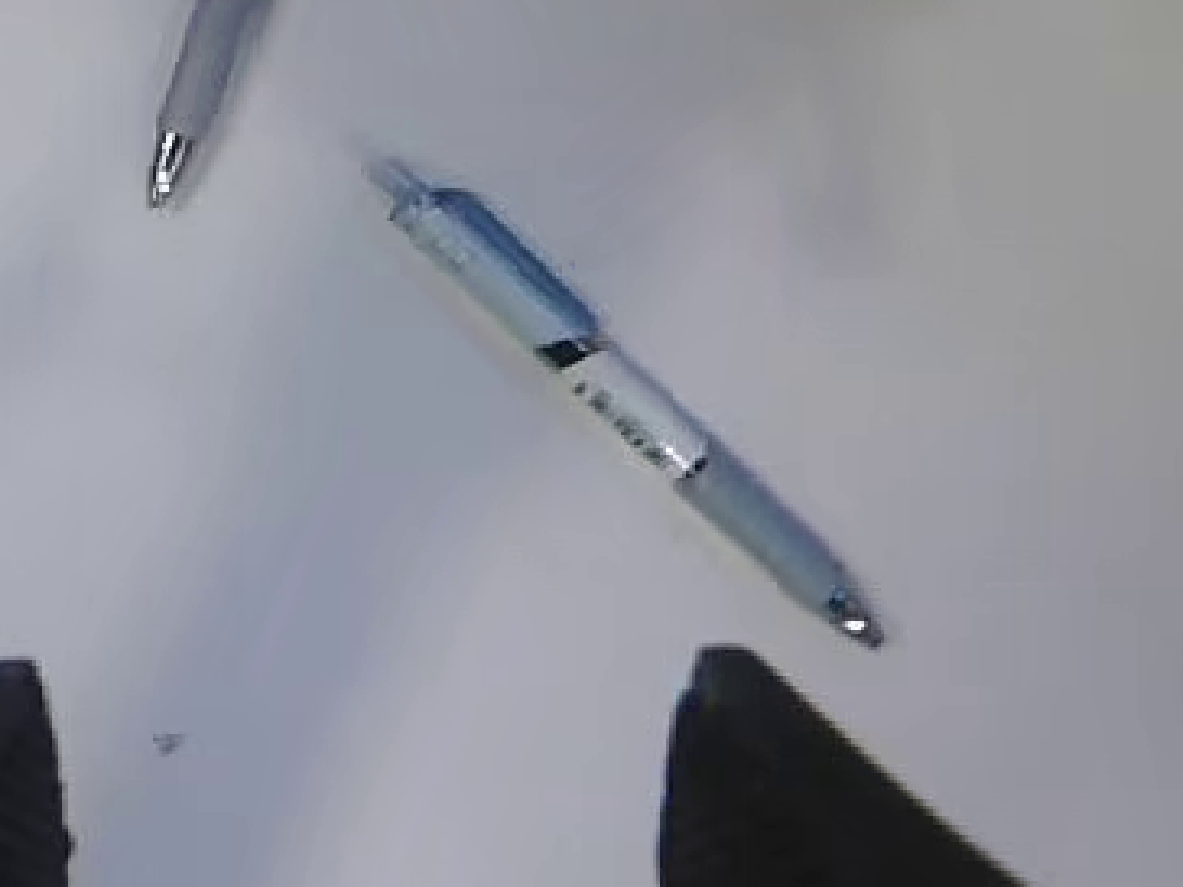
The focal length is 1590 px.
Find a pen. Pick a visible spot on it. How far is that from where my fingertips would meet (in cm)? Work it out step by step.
Where the fingertips would meet: pixel (352, 698), depth: about 12.1 cm
Pen: pixel (450, 222), depth: about 33.7 cm
Forward = object depth - fingertip depth = 33.7 - 12.1 = 21.6 cm
Right of the fingertips: about 1.9 cm
Down from the fingertips: about -5.5 cm
Distance = sqrt(forward^2 + right^2 + down^2) = sqrt(21.6^2 + 1.9^2 + (-5.5)^2) = 22.4 cm
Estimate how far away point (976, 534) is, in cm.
34.3
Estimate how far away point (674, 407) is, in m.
0.339
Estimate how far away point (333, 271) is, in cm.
34.6
